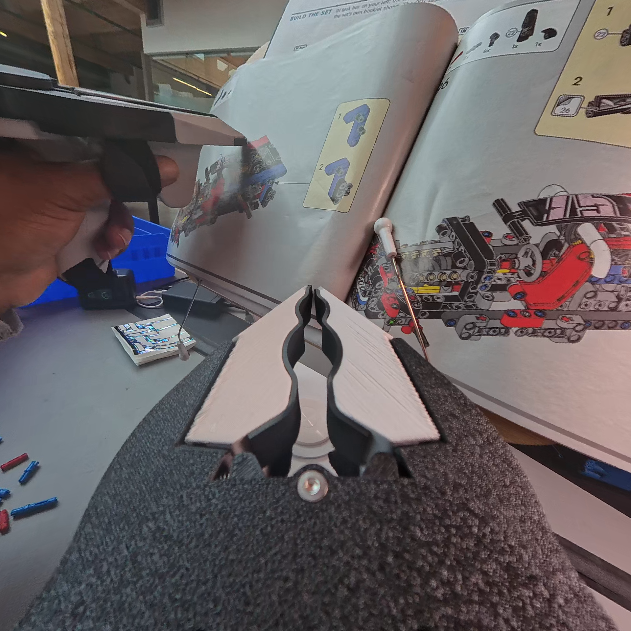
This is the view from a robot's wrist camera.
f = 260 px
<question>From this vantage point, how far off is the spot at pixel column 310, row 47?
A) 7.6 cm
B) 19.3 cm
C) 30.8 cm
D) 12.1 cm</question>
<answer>B</answer>
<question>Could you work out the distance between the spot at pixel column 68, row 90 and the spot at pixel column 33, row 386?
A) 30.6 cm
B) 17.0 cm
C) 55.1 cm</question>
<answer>A</answer>
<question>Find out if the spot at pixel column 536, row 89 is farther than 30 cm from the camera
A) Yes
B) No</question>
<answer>B</answer>
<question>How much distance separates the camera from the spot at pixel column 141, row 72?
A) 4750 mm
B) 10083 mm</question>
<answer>A</answer>
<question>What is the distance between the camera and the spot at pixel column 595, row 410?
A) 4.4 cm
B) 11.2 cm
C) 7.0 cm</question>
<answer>B</answer>
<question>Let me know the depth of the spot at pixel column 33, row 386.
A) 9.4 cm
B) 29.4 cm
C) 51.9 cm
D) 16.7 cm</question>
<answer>B</answer>
